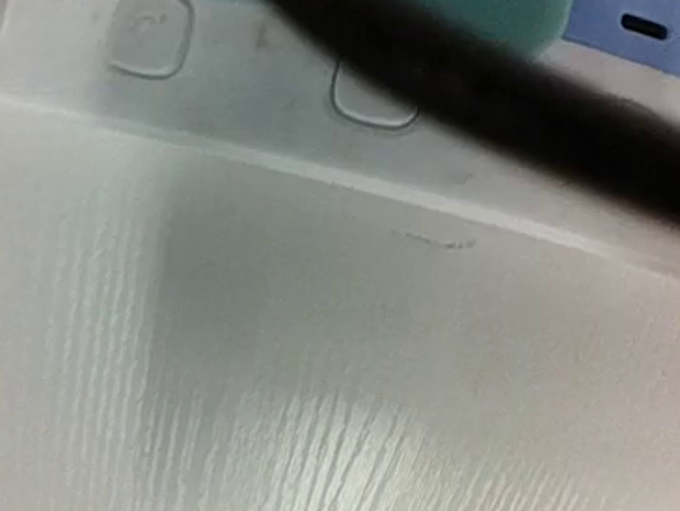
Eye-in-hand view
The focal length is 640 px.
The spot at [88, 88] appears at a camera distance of 109 millimetres.
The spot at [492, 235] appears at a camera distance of 133 millimetres.
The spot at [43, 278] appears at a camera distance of 149 millimetres.
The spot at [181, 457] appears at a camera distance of 151 millimetres.
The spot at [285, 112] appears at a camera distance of 105 millimetres.
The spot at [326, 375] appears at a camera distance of 143 millimetres.
